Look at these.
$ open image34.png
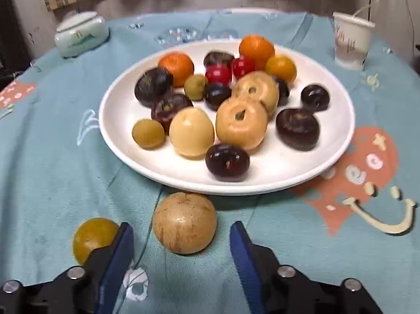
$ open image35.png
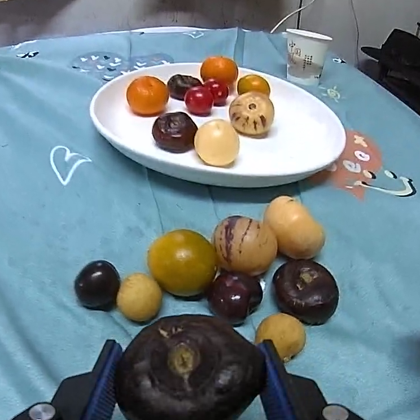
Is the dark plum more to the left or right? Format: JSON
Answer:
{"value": "left"}
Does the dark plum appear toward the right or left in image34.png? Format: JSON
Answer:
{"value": "right"}
